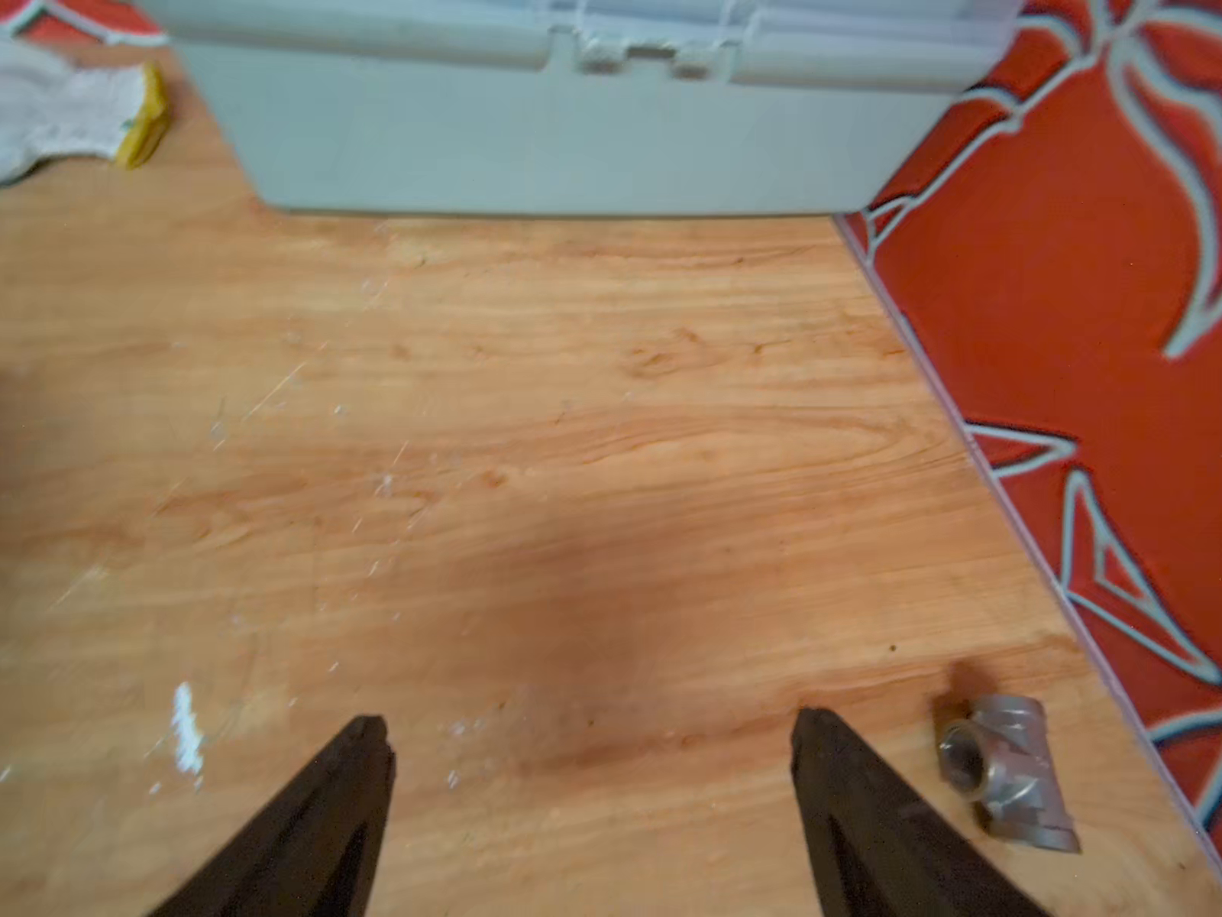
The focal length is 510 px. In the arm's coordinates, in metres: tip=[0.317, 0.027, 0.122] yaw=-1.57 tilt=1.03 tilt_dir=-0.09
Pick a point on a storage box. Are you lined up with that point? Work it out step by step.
Storage box: at (417, 106)
Spot straight below the gripper: (551, 765)
Gap right in the image ≈ -0.083 m
Gap up in the image ≈ 0.251 m
Image right, in the arm's axes = (cos(yaw), sin(yaw)) = (cos(-1.57), sin(-1.57)) = (0.001, -1.000)
Image up, in the arm's axes = (-sin(yaw), cos(yaw)) = (1.000, 0.001)
Move = gap right × image right + gap up × image up = -0.083 × (0.001, -1.000) + 0.251 × (1.000, 0.001) = (0.251, 0.083) m
Goal = tip + move = (0.317, 0.027) + (0.251, 0.083) = (0.568, 0.110) m
Distance to move = √(0.251² + 0.083²) = 0.264 m
Lined up (within 0.02 m)? 0.264 ≥ 0.02, so no
